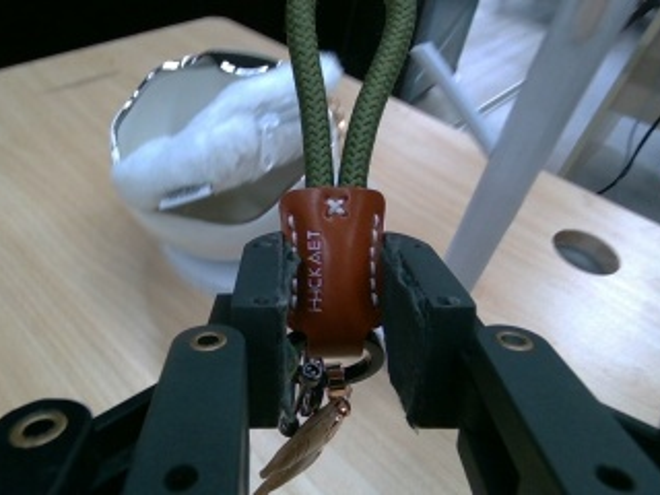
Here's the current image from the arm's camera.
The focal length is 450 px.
Input: How far off is point x=463, y=97 from the keychain strap at x=331, y=265?
1) 60 millimetres
2) 116 millimetres
Output: 2
Input: Quick check: how far is point x=337, y=240 from point x=485, y=40?
1) 4357 millimetres
2) 2805 millimetres
Output: 2
Input: What depth would a depth sensor at the camera report for the keychain strap at x=331, y=265?
1) 97 millimetres
2) 51 millimetres
Output: 1
Input: Give me the depth of point x=337, y=240.
1) 97 millimetres
2) 57 millimetres
Output: 1
Input: How far into the scene is point x=469, y=110, counting from the camera?
1) 181 millimetres
2) 285 millimetres
Output: 1
Input: Please tell me the depth of point x=463, y=97 as seen from the camera.
1) 98 millimetres
2) 180 millimetres
Output: 2
Input: dist point x=413, y=436 to point x=201, y=145?
1) 181 millimetres
2) 271 millimetres
Output: 1
